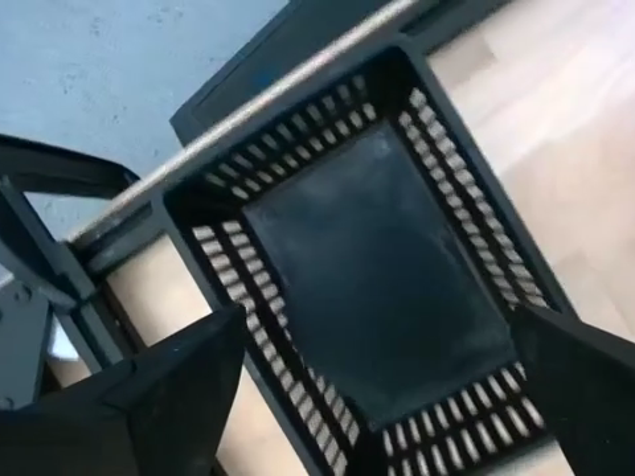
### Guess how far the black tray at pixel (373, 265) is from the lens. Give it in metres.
~0.206 metres

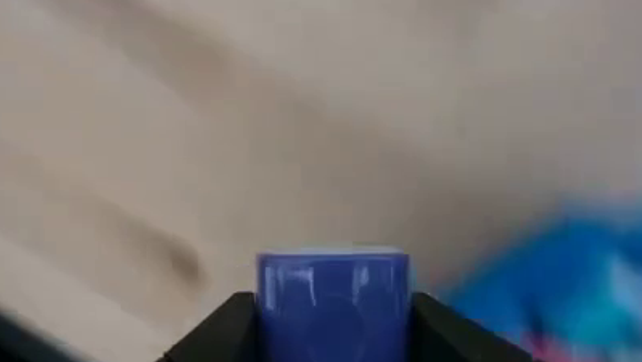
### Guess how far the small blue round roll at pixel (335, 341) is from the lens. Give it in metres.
~0.084 metres

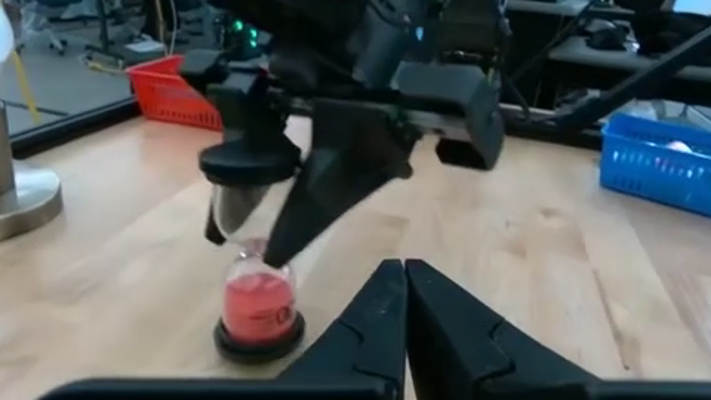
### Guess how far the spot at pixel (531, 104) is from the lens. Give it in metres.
~0.909 metres

